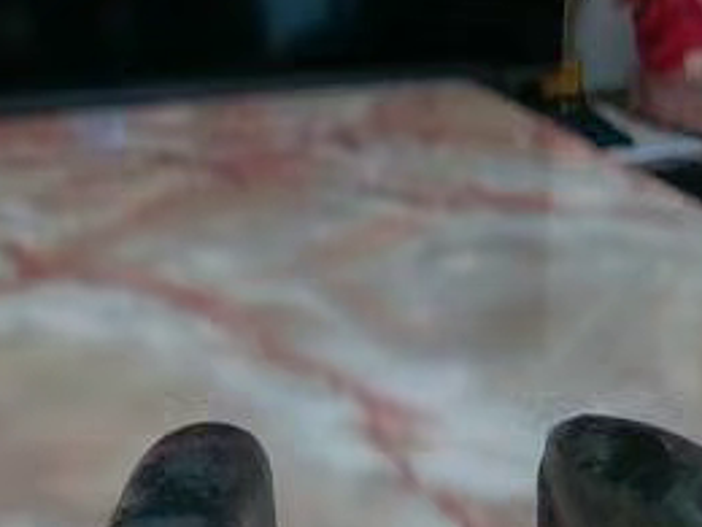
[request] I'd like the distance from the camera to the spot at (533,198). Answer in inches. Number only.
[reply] 20.3
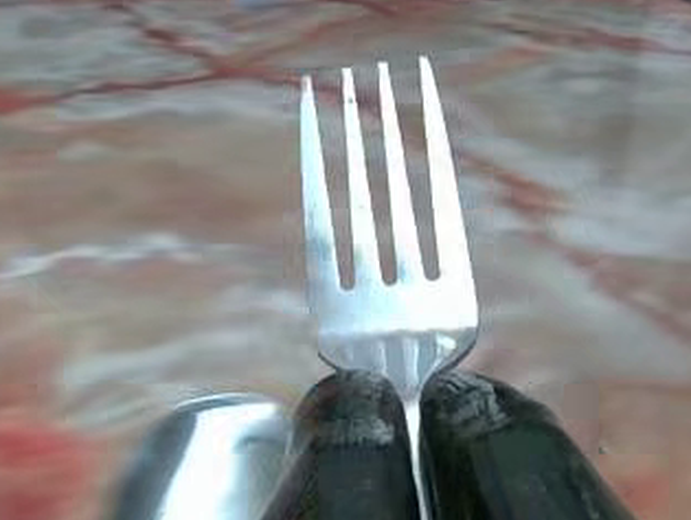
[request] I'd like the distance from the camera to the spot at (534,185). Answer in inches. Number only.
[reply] 12.3
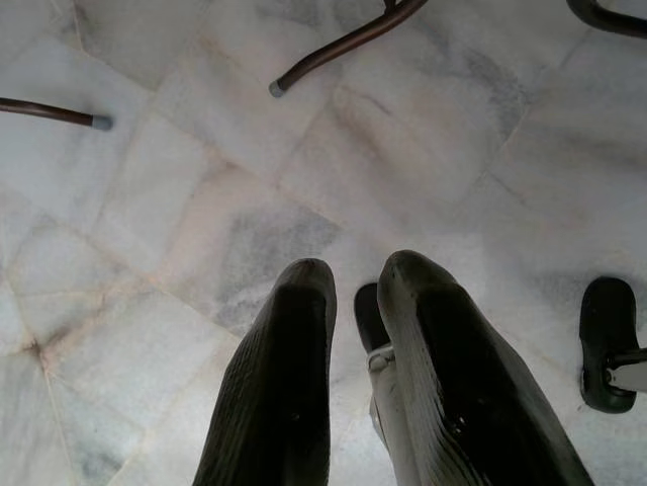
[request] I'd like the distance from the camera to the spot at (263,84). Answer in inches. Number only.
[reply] 26.9
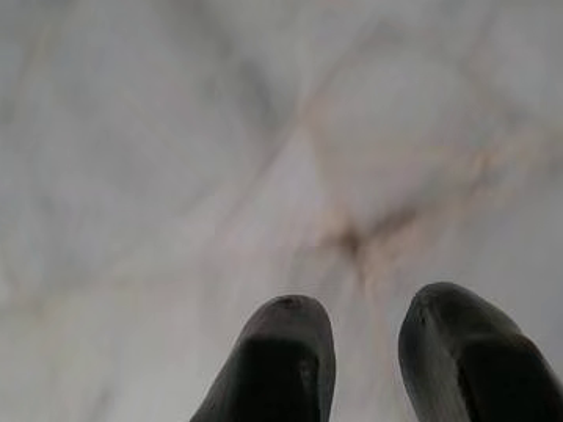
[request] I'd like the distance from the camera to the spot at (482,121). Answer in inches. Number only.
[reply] 25.7
